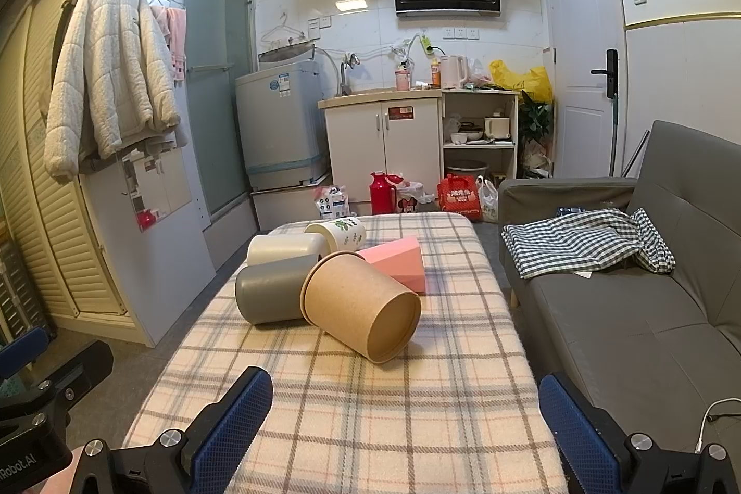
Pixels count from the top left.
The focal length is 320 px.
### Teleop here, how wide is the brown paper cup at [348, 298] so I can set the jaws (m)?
Just about 0.071 meters.

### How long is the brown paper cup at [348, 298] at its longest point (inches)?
Around 4.6 inches long.

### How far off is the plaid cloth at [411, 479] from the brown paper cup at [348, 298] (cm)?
About 15.7 centimeters, straight-line.

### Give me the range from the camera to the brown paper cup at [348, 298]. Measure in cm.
Roughly 27.4 centimeters.

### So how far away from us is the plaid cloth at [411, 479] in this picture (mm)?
Depth: 195 millimeters.

